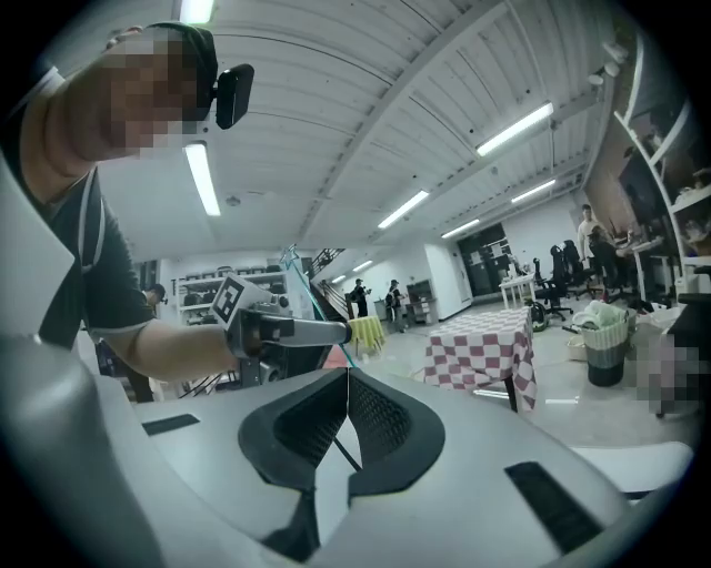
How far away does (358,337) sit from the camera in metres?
3.059

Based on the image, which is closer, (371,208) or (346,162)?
(346,162)

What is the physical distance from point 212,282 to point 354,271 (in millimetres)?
3758

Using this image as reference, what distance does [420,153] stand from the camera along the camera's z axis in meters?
2.065

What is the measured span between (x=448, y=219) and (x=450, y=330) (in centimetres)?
466.5

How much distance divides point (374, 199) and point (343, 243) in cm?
161.6

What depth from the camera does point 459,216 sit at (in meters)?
4.386

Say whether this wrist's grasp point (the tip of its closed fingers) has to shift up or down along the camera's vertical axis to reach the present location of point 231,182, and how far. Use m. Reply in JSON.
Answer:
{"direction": "up", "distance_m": 1.491}

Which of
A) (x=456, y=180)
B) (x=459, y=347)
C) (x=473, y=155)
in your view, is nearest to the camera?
(x=459, y=347)

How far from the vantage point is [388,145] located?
1889 millimetres

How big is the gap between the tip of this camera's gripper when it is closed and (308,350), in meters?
0.113

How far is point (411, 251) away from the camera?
478.1 centimetres

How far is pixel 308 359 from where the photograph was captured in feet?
0.663

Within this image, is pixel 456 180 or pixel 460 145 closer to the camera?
pixel 460 145

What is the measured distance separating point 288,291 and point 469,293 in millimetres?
5876

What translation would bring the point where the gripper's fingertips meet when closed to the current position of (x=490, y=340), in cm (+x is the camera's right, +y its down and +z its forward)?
(74.6, 25.3, 63.2)

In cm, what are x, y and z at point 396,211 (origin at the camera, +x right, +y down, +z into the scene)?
(78.2, -135.7, 294.2)

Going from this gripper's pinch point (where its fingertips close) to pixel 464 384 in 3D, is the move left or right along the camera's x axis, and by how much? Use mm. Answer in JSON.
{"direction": "right", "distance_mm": 705}

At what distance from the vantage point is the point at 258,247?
3.463 metres

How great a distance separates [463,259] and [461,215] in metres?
1.858

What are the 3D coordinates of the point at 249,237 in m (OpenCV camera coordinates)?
(-2.361, -1.035, 3.358)

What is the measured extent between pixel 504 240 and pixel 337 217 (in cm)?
546.7

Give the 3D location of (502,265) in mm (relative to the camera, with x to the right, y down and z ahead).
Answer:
(4955, -604, 4510)

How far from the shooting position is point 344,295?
5271mm

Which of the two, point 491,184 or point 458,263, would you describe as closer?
point 491,184

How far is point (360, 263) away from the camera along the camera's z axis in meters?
5.018

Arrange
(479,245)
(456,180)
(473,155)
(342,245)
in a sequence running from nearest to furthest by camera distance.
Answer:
(473,155) → (456,180) → (342,245) → (479,245)
